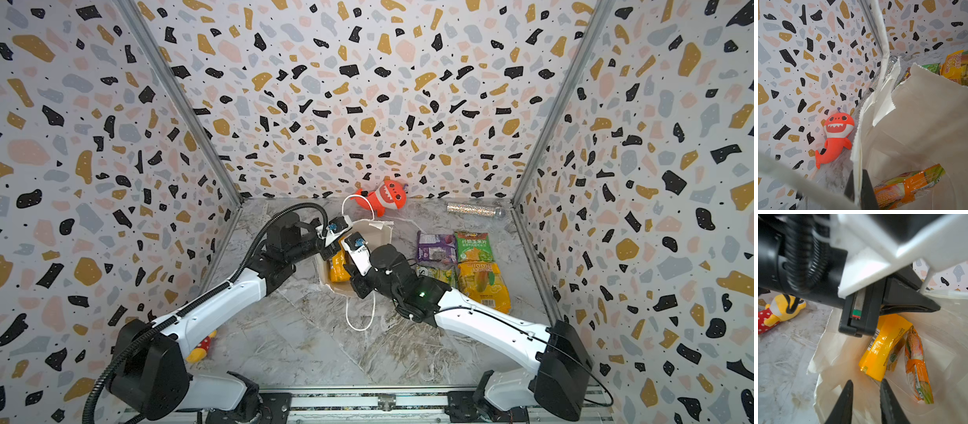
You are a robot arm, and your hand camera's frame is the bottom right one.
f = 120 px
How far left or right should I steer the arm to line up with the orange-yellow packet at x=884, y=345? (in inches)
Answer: Right: 1.5 inches.
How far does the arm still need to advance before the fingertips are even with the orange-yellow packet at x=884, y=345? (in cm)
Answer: 12.0 centimeters.
